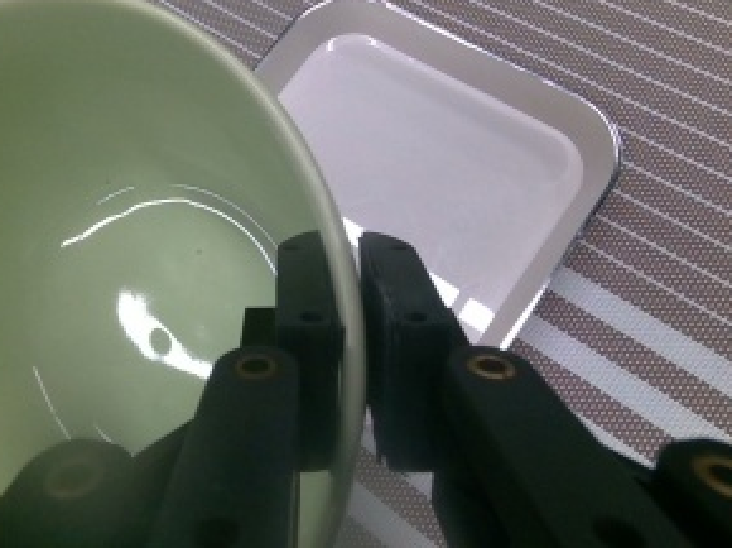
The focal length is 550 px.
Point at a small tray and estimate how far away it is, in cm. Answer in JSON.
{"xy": [468, 152], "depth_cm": 23.3}
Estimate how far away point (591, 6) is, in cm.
24.3
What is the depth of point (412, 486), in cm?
20.2
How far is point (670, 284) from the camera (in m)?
0.204
